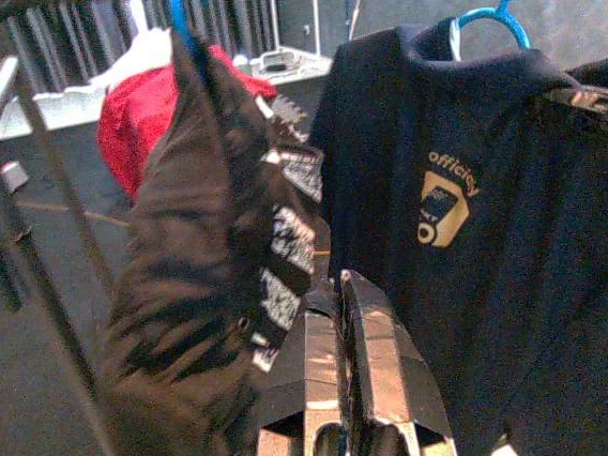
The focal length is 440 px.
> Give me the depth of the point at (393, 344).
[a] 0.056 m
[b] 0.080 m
[b] 0.080 m
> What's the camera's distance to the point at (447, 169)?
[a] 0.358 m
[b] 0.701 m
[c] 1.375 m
[a] 0.358 m
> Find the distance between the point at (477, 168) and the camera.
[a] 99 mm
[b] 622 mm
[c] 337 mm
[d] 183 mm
[c] 337 mm
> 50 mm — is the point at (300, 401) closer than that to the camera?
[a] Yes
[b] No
[b] No
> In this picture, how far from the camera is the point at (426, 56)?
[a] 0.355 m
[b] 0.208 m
[a] 0.355 m
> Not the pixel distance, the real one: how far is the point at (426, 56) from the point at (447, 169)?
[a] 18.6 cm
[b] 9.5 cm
[b] 9.5 cm
